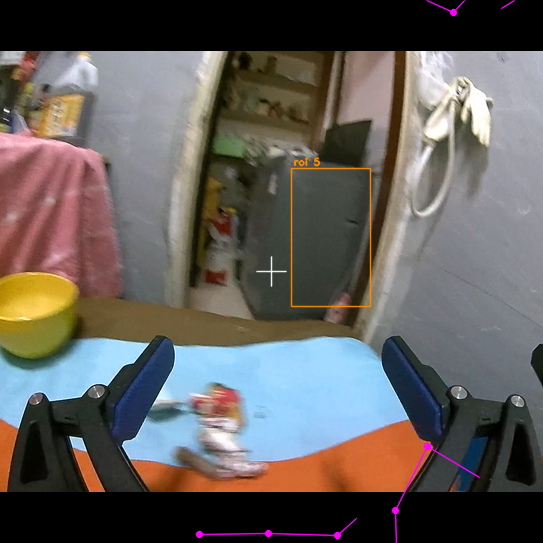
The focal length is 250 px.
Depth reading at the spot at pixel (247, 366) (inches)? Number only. 10.5
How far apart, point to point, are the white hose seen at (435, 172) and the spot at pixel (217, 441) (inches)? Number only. 38.5
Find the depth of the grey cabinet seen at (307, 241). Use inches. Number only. 45.5
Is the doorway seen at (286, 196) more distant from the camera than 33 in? yes
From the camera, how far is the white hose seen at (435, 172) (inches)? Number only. 28.1
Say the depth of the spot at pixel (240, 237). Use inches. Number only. 65.4
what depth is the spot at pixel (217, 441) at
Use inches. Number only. 6.0
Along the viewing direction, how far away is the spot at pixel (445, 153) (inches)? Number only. 25.2
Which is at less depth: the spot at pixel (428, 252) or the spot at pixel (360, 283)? spot at pixel (428, 252)
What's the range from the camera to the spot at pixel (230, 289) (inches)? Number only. 64.3
